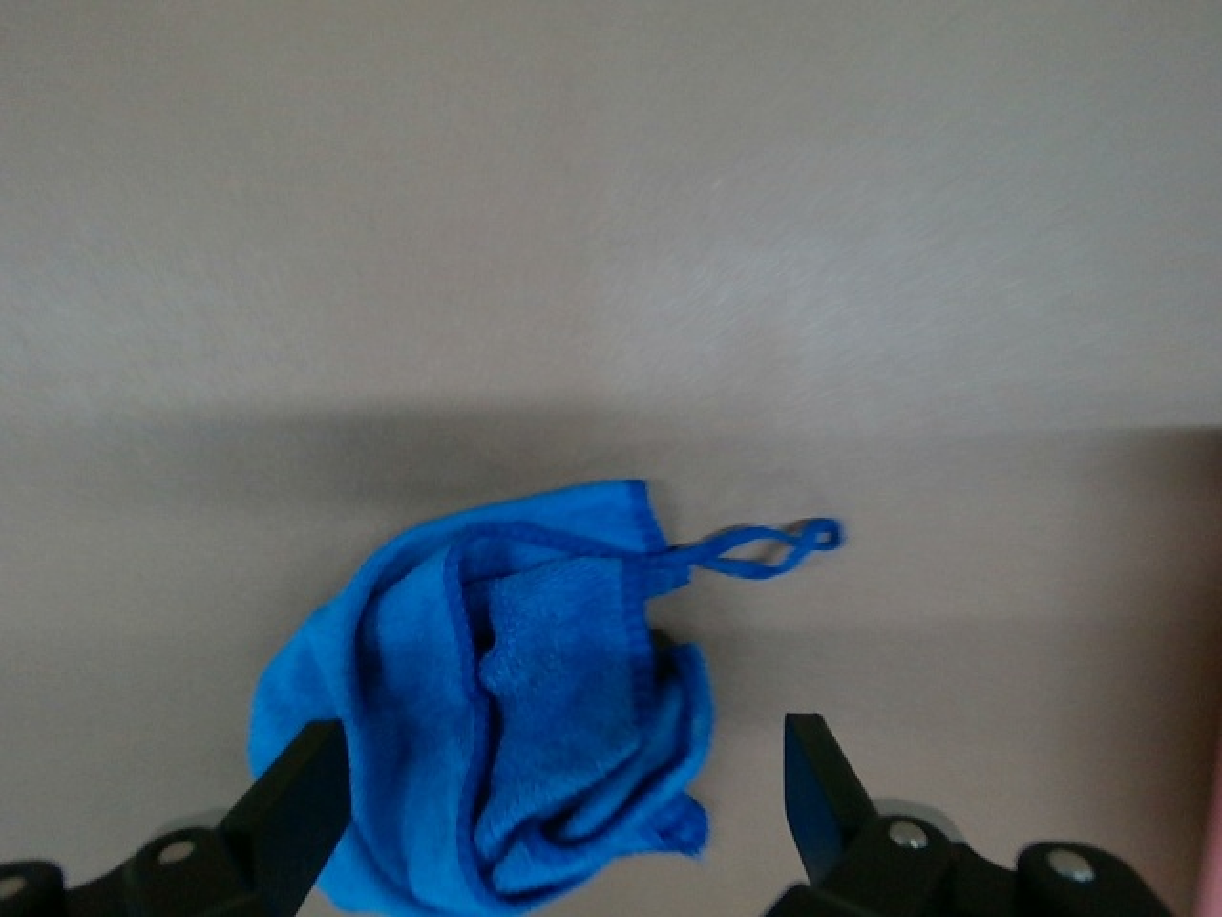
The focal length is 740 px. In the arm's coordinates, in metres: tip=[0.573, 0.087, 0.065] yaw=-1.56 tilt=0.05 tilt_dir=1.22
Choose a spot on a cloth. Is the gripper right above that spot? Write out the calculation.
Cloth: at (506, 717)
Where the gripper would land: (576, 688)
Error right in the image ≈ -0.018 m
Error up in the image ≈ -0.006 m
Image right, in the arm's axes = (cos(yaw), sin(yaw)) = (cos(-1.56), sin(-1.56)) = (0.011, -1.000)
Image up, in the arm's axes = (-sin(yaw), cos(yaw)) = (1.000, 0.011)
Move = error right × image right + error up × image up = -0.018 × (0.011, -1.000) + (-0.006) × (1.000, 0.011) = (-0.006, 0.018) m
Goal = tip + move = (0.573, 0.087) + (-0.006, 0.018) = (0.567, 0.105) m
Length of the move = √((-0.006)² + 0.018²) = 0.019 m
Lined up (within 0.02 m)? 0.019 < 0.02, so yes
